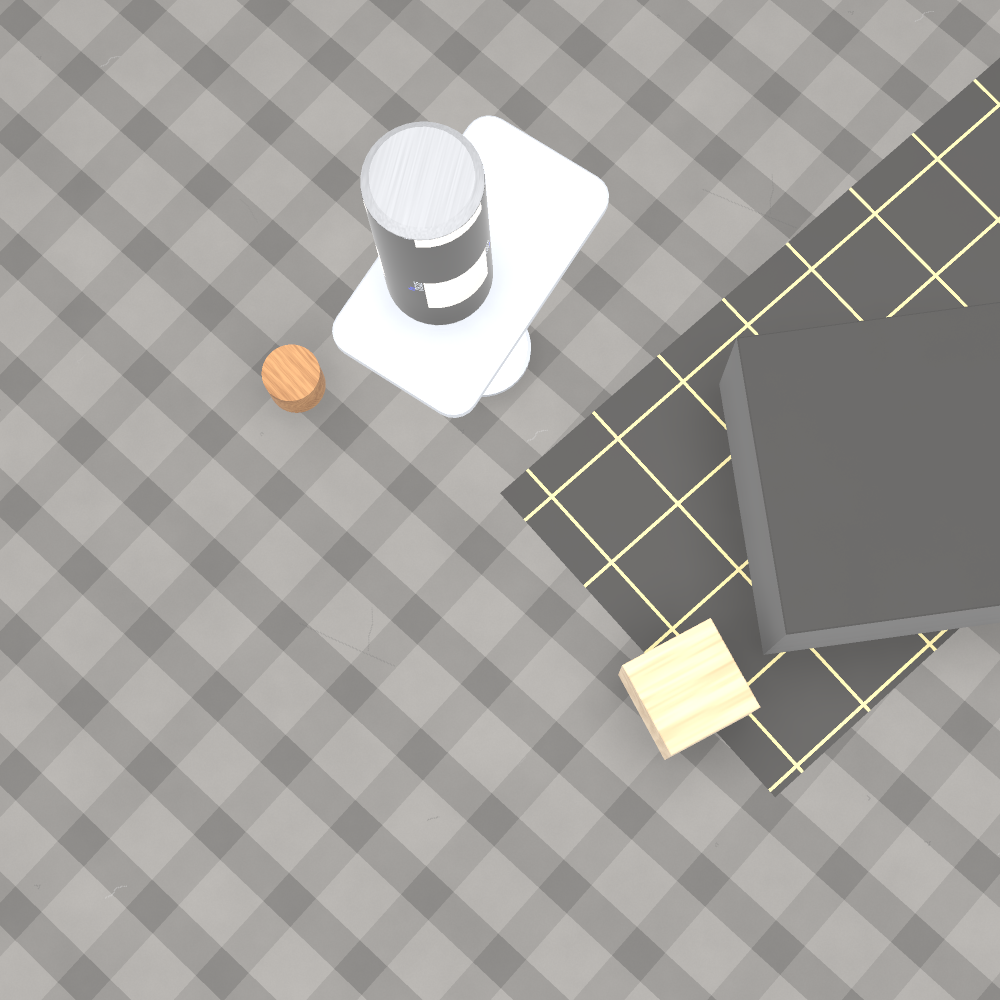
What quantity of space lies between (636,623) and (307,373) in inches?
9.22

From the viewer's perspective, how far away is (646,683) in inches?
37.56

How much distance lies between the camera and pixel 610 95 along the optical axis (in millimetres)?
1076

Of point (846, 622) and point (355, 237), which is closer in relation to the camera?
point (846, 622)

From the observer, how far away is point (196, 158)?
1.075 metres

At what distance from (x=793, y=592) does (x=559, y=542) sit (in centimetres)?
15.9

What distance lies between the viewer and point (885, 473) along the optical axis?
3.046 feet

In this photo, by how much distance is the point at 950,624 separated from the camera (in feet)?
3.215

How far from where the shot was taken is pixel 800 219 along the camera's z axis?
1058 mm

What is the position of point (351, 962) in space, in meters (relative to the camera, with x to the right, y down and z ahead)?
(-0.081, 0.253, 0.983)

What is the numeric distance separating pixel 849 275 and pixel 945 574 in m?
0.217

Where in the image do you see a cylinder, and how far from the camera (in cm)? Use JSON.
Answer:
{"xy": [293, 378], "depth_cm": 101.8}

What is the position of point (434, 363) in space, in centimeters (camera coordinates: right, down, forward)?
(-3.2, -6.7, 88.1)

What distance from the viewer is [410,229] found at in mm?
754

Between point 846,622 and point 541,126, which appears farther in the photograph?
point 541,126

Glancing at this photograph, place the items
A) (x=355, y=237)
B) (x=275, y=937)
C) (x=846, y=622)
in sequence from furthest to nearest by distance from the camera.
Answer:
(x=355, y=237)
(x=275, y=937)
(x=846, y=622)

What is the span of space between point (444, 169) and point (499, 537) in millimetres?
314

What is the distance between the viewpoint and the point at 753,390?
3.079 feet
